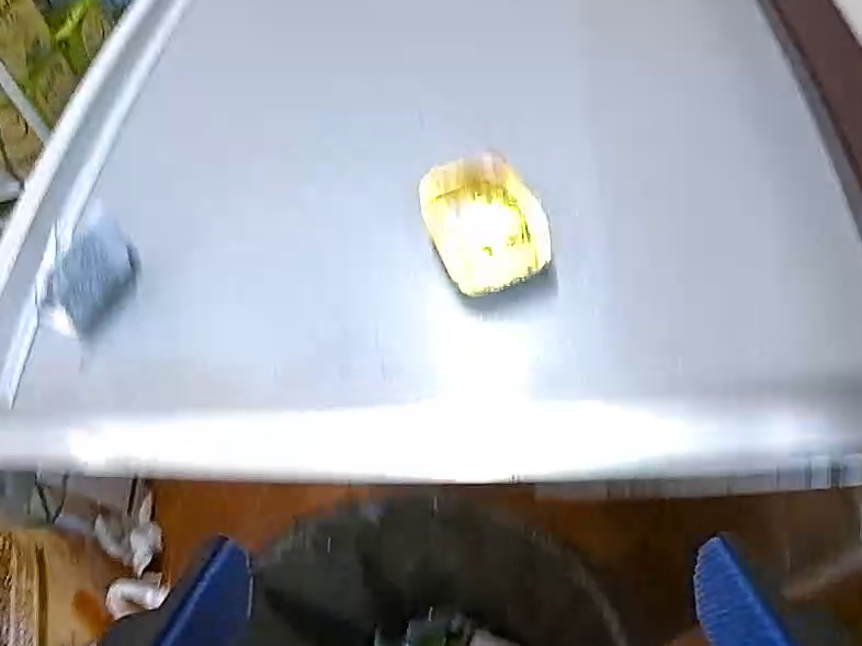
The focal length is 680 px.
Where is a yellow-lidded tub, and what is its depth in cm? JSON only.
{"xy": [488, 223], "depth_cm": 22.8}
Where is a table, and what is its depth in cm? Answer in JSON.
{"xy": [400, 20], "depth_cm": 32.1}
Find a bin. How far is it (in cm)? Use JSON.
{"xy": [313, 570], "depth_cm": 45.4}
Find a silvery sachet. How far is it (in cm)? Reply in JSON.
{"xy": [93, 267], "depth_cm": 23.7}
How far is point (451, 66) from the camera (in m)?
0.296
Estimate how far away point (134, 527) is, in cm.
92.8
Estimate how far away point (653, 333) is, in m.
0.218
